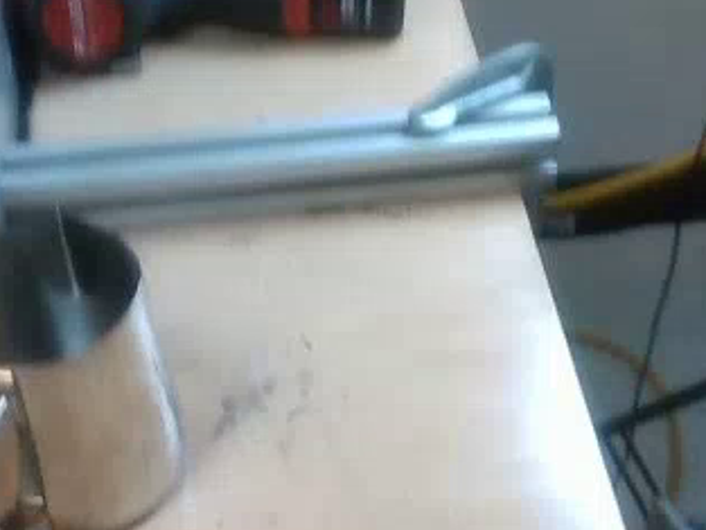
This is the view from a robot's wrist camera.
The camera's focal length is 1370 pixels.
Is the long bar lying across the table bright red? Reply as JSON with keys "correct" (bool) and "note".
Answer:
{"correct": false, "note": "The long bar is silvery grey, not bright red."}
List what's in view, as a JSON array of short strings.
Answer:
["metal cup", "long silvery metal bar with a loop near its end", "pale tabletop", "black and red object", "yellow and black object", "dark cable", "grey floor"]
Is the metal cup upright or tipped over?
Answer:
The metal cup is upright.
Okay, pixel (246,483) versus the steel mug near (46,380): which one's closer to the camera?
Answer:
the steel mug near (46,380)
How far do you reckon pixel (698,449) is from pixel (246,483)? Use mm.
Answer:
1095 mm
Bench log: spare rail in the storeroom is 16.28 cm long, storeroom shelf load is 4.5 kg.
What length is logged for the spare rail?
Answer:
The spare rail is logged as 16.28 cm long.
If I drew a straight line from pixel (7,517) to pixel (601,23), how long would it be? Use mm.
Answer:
1141 mm
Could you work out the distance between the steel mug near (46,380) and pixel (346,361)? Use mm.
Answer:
149 mm
